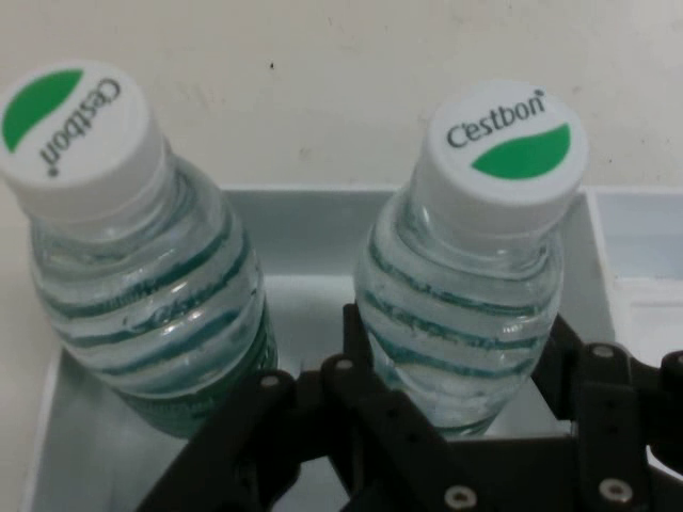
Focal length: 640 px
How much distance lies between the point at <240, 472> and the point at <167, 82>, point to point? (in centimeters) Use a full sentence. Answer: Measured in 3D, the distance from the point at <240, 472> to the point at <167, 82> is 31.2 centimeters.
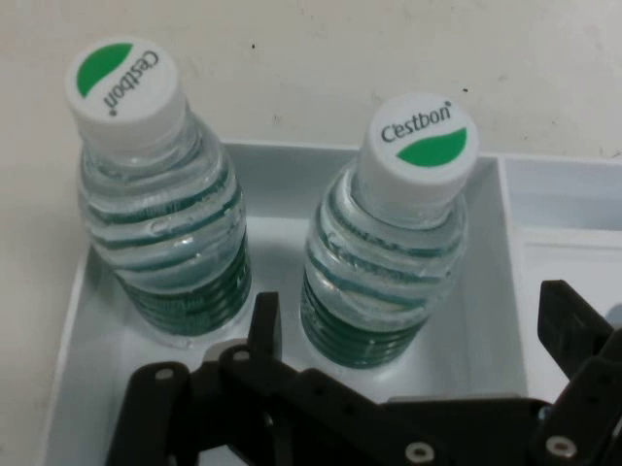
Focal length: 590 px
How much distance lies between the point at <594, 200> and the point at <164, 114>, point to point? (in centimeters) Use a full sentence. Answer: Measured in 3D, the distance from the point at <594, 200> to the point at <164, 114> is 25.1 centimeters.
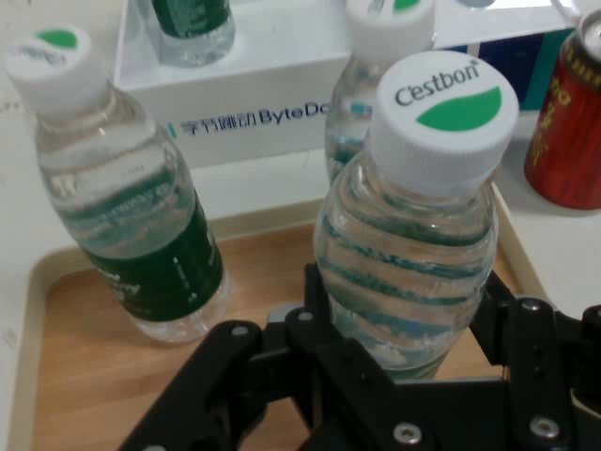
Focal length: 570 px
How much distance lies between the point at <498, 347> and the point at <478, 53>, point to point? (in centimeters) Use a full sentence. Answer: Measured in 3D, the distance from the point at <498, 347> to the point at <478, 53> is 25.6 centimeters.
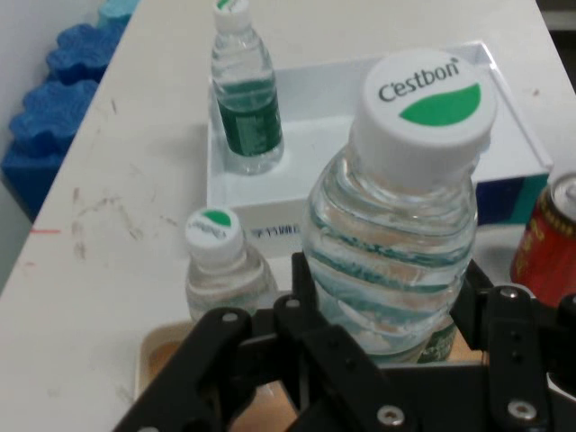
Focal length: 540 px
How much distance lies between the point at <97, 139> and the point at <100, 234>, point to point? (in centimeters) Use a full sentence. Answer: Measured in 3D, the distance from the point at <97, 139> to the point at <100, 234> is 15.3 centimeters.
